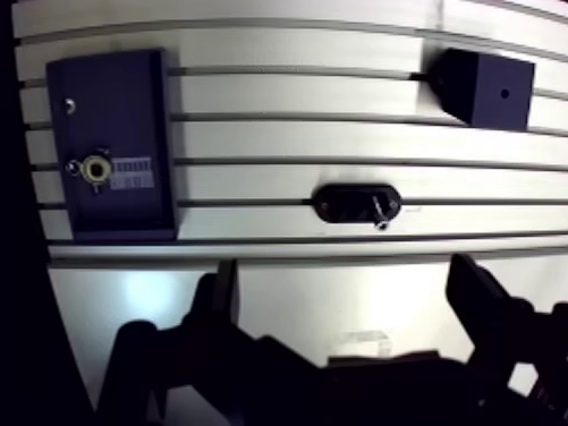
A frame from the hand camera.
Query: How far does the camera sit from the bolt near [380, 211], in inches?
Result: 18.9 in
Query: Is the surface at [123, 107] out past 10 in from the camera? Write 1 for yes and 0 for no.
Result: 1
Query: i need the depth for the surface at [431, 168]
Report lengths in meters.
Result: 0.497 m
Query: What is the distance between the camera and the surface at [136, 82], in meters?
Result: 0.421 m
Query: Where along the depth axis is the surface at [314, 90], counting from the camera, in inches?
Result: 17.6 in
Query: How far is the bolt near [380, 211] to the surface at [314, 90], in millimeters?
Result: 152 mm
